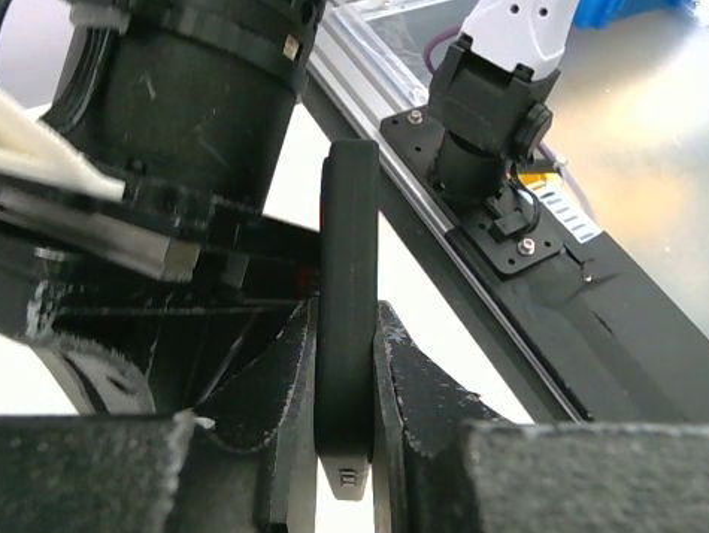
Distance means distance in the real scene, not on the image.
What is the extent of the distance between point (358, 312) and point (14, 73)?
579mm

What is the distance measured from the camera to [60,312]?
11.4 centimetres

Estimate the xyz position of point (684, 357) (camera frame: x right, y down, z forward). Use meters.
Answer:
(0.255, 0.070, 0.452)

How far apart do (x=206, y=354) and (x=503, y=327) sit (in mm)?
335

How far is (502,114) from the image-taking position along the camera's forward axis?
0.417 metres

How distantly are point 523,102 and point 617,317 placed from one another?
0.625 feet

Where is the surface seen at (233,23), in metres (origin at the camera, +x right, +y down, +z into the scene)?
(-0.028, -0.056, 0.134)

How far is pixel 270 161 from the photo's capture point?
0.154 metres

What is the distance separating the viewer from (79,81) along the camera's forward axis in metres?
0.134

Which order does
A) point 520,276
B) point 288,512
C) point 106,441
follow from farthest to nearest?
point 520,276 → point 288,512 → point 106,441

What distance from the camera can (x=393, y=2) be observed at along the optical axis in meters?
0.693

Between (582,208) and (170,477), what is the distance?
553mm

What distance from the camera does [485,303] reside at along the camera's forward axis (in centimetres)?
47.1

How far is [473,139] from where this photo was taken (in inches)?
17.48

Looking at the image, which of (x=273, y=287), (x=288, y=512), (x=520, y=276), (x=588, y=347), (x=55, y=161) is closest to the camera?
(x=288, y=512)

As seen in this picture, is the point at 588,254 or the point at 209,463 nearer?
the point at 209,463

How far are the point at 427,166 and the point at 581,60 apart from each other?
0.281 meters

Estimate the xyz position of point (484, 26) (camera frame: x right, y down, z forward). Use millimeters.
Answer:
(89, -164, 394)

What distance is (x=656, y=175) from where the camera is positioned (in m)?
0.574

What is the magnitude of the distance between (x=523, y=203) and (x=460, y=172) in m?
0.072

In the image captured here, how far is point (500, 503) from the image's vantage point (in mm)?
34

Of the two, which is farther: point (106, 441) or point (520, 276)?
point (520, 276)

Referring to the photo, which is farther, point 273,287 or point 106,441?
point 273,287
